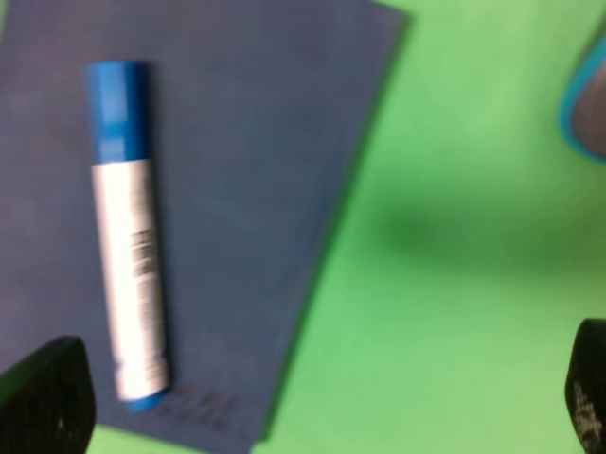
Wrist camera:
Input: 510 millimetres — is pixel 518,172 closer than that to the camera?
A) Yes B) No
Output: A
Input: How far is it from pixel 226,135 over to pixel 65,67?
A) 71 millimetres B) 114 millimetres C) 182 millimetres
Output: A
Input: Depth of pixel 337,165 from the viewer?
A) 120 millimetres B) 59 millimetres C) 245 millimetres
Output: C
